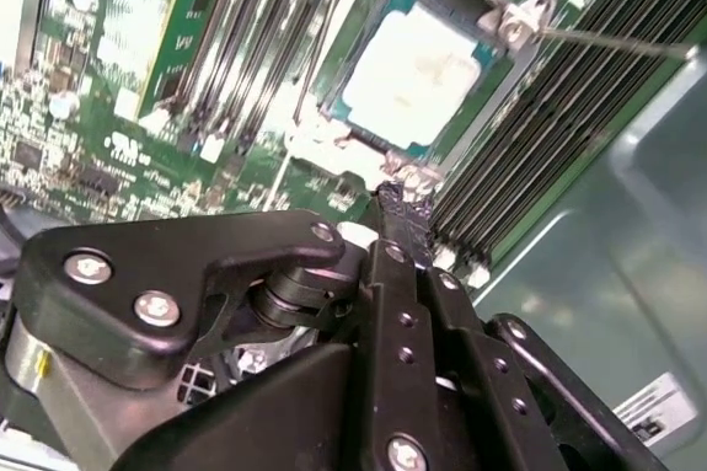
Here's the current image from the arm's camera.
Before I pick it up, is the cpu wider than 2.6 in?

Nope

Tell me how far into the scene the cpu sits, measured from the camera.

7.3 in

